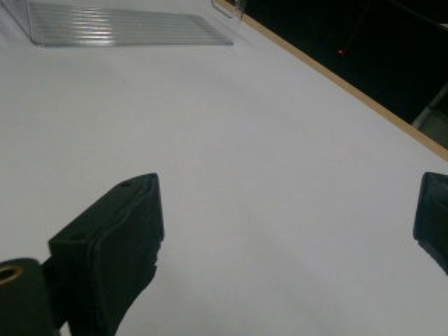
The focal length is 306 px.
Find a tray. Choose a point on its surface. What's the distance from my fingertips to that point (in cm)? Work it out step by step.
Where the fingertips would meet: pixel (286, 185), depth ≈ 11.2 cm
Tray: pixel (117, 25), depth ≈ 35.5 cm
Forward = object depth - fingertip depth = 35.5 - 11.2 = 24.3 cm
Right of the fingertips ≈ -18.0 cm
Down from the fingertips ≈ -17.3 cm
Total distance = √(forward² + right² + down²) = √(24.3² + (-18.0)² + (-17.3)²) = 34.8 cm
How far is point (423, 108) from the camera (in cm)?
156.9
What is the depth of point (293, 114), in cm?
35.0
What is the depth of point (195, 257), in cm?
17.8
